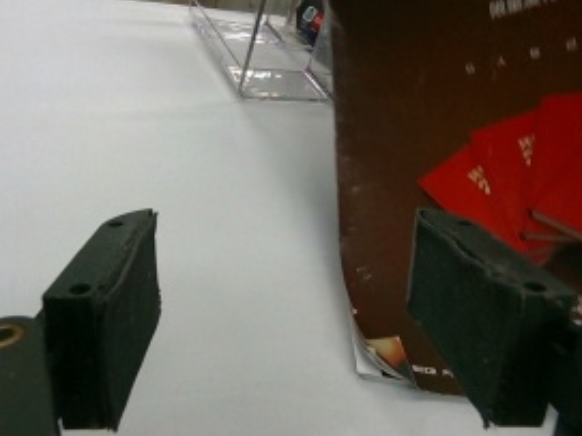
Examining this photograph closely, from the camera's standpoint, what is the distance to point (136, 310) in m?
0.08

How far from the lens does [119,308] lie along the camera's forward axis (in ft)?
0.24

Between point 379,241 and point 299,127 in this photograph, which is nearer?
point 379,241

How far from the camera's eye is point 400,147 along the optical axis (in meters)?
0.22

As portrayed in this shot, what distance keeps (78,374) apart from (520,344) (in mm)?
67

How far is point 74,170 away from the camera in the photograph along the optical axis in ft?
0.76

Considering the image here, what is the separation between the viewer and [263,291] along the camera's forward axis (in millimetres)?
212

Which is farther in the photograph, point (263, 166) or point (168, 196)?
point (263, 166)

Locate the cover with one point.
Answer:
(520, 106)

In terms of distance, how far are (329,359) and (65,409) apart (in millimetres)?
140

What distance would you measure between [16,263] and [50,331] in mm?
138

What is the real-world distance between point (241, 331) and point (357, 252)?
0.07 meters

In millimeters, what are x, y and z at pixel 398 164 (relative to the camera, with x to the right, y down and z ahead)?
(48, -25, 218)

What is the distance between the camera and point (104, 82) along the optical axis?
0.985 feet

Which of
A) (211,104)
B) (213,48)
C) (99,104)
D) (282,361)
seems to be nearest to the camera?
(282,361)

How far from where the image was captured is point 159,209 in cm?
22.9

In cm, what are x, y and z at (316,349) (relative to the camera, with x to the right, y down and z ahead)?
(1.0, 5.5, 19.9)

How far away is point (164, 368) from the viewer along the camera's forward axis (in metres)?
0.17
